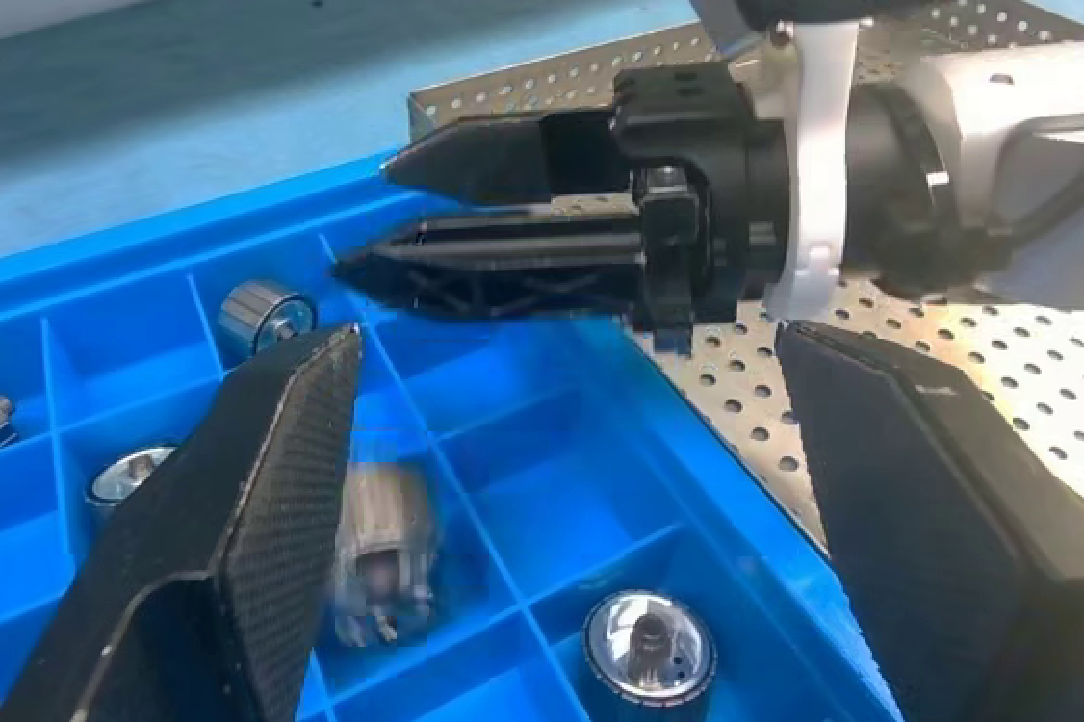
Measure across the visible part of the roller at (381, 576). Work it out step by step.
Real span: about 4.9 cm
Opposite edges: (376, 644), (392, 462)
Apparent span = sqrt((392 - 376)^2 + (644 - 462)^2) = 183 px
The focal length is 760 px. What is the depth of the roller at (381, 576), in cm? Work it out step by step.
Depth = focal length * real span / apparent span = 760 * 4.9 / 183 = 20.3 cm
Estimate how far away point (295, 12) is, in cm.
52.9
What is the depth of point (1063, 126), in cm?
15.4
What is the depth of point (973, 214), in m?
0.166
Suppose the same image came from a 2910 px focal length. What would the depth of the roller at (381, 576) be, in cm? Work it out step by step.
Depth = focal length * real span / apparent span = 2910 * 4.9 / 183 = 77.9 cm
